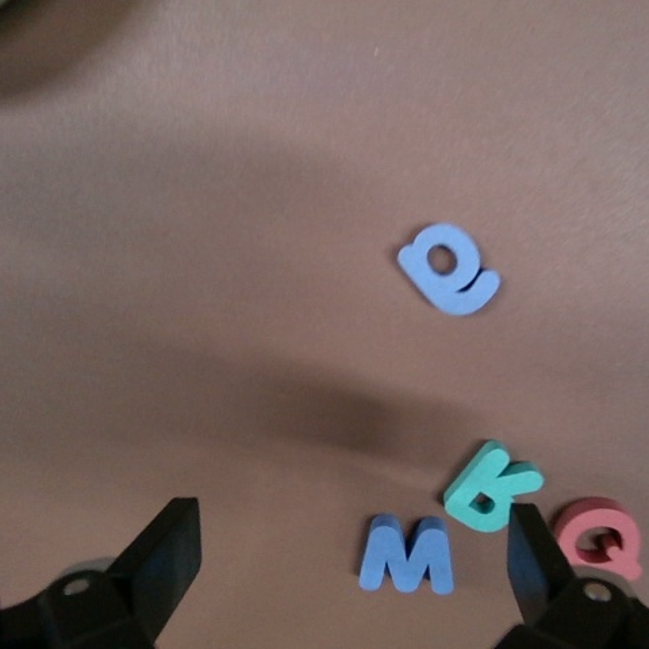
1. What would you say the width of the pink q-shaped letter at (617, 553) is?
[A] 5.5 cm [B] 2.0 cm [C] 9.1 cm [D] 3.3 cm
[D]
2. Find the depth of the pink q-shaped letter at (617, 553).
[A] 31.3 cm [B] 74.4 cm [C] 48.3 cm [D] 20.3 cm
[D]
